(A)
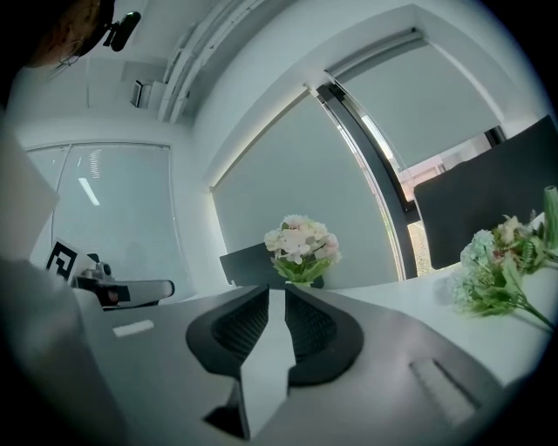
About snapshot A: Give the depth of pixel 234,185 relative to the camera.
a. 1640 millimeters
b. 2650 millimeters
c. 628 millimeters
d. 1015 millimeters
d
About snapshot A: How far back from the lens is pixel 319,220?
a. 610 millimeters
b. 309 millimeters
a
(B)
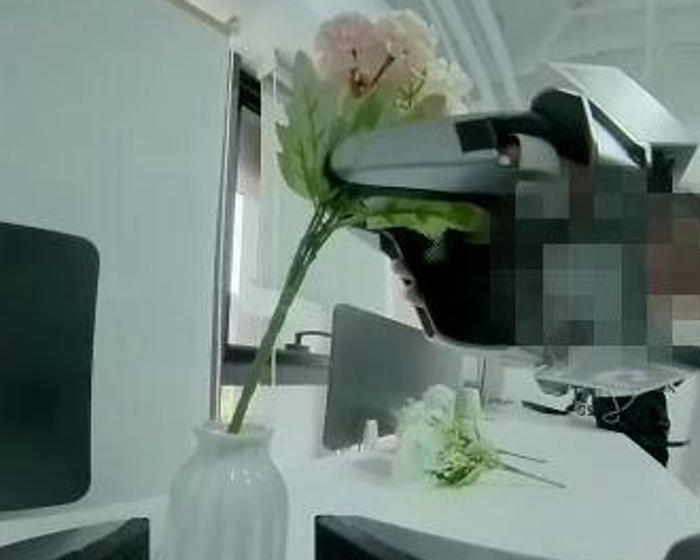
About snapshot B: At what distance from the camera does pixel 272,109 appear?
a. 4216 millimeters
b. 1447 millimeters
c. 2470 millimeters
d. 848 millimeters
d
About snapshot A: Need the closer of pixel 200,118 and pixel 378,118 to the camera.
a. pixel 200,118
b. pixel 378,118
b
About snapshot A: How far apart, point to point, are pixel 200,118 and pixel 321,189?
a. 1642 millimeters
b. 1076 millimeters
a
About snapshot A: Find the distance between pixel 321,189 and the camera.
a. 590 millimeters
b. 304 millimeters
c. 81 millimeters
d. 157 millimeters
a
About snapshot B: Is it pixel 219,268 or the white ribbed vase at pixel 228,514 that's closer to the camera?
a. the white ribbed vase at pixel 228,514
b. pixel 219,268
a
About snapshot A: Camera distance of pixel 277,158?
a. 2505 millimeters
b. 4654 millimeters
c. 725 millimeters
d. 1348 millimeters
c
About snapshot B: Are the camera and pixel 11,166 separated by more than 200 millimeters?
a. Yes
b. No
a
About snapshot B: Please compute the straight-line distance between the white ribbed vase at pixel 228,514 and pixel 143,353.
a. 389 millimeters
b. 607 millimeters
a
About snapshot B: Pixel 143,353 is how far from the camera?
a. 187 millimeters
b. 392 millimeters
b
